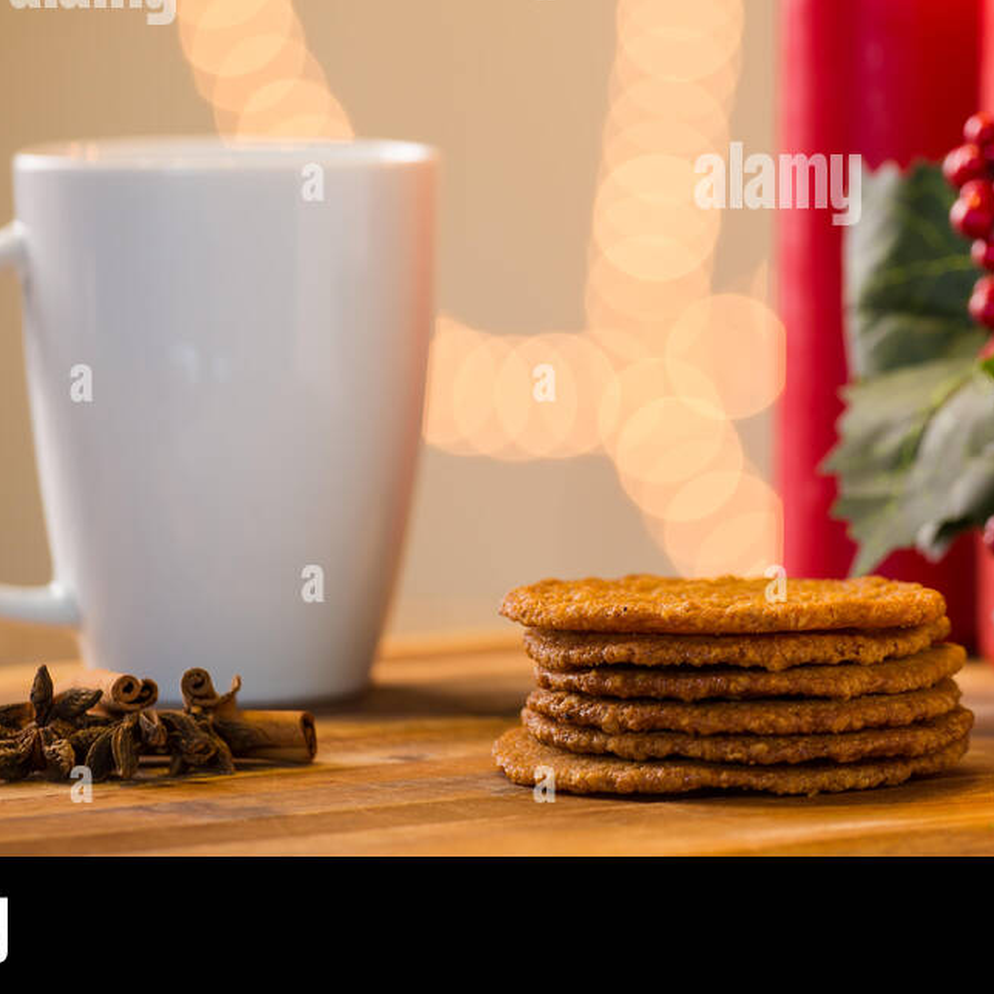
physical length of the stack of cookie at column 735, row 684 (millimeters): 75
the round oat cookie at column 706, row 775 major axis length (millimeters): 82
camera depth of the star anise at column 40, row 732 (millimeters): 581
